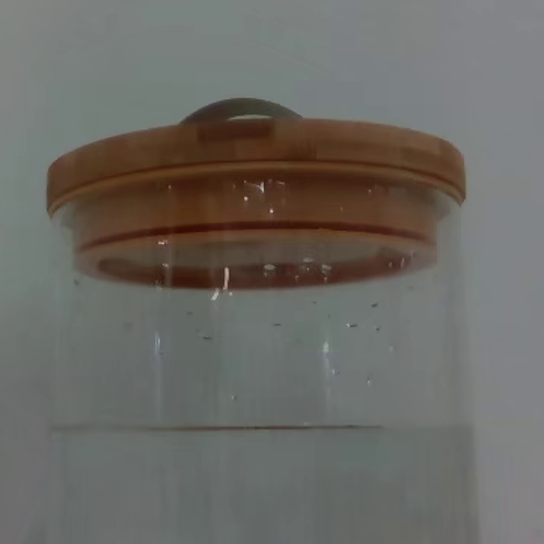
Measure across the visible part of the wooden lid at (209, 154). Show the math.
Actual span ≈ 12.8 cm
Edges: (59, 158), (456, 148)
Span in the image = √((456 - 59)² + (158 - 148)²) = 397 px
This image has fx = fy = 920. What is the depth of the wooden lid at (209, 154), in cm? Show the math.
Distance from the camera = focal length × actual span / span in the image = 920 × 12.8 / 397 = 29.7 cm
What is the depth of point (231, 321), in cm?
28.7
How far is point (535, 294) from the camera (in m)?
0.553
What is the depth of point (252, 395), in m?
0.286
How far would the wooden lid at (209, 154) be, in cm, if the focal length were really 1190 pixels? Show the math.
Distance from the camera = focal length × actual span / span in the image = 1190 × 12.8 / 397 = 38.4 cm
